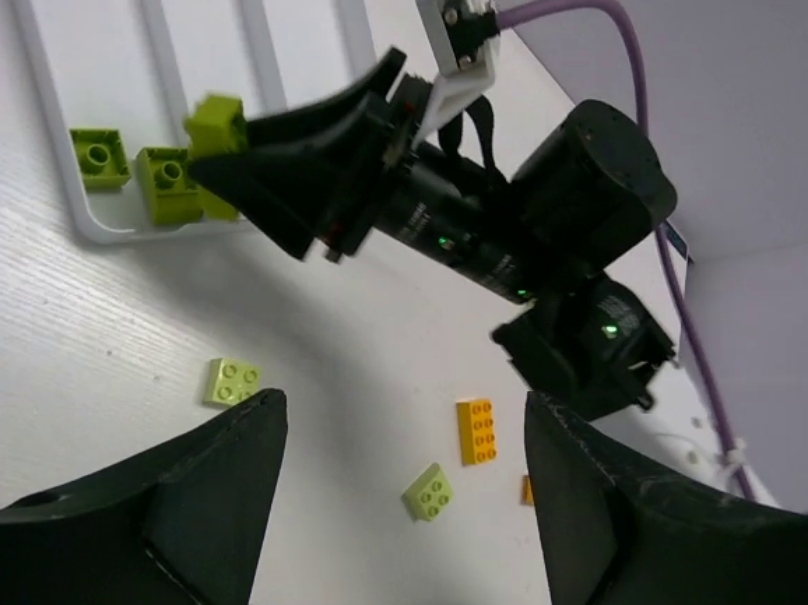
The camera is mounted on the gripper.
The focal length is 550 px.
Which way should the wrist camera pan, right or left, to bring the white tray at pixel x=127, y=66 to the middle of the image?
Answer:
Left
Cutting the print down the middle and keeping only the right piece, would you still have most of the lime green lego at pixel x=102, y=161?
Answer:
No
